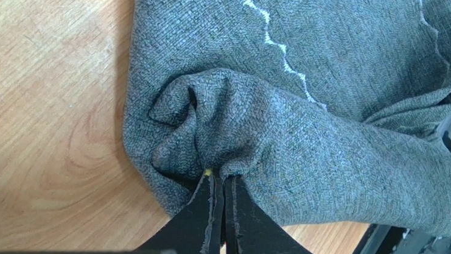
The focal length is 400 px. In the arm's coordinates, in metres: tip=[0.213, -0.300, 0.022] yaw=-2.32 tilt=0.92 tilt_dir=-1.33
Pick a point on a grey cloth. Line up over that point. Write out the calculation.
Grey cloth: pixel (303, 63)
Where the gripper would land: (201, 171)
Gap right in the picture ≈ 0.056 m
Gap up in the picture ≈ 0.045 m
Picture right, in the arm's axes = (cos(yaw), sin(yaw)) = (cos(-2.32), sin(-2.32)) = (-0.681, -0.732)
Picture up, in the arm's axes = (-sin(yaw), cos(yaw)) = (0.732, -0.681)
Move = gap right × picture right + gap up × picture up = 0.056 × (-0.681, -0.732) + 0.045 × (0.732, -0.681) = (-0.005, -0.072) m
Target = tip + move = (0.213, -0.300) + (-0.005, -0.072) = (0.208, -0.372) m
Length of the move = √((-0.005)² + (-0.072)²) = 0.072 m
Lined up before the move (within 0.02 m)? 0.072 ≥ 0.02, so no
